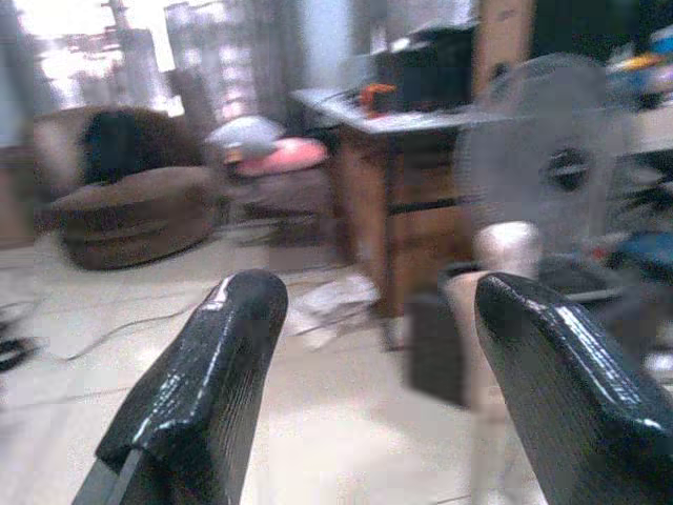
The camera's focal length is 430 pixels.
Which one is farther, camera-wise: the spot at pixel (218,311) or the spot at pixel (612,194)? -> the spot at pixel (612,194)
Which one is farther, camera-wise: the spot at pixel (533,23) or the spot at pixel (242,340)? -> the spot at pixel (533,23)
Is the spot at pixel (572,224) less than 200 centimetres out from the lens? Write 1 for yes and 0 for no. -> 1
